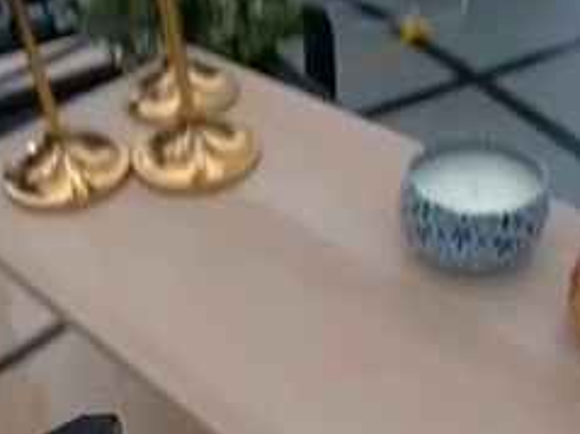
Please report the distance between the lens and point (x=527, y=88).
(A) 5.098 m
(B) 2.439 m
B
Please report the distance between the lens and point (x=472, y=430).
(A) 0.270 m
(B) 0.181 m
A
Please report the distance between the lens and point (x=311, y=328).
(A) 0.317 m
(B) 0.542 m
A
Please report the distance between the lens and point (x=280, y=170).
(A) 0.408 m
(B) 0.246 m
A
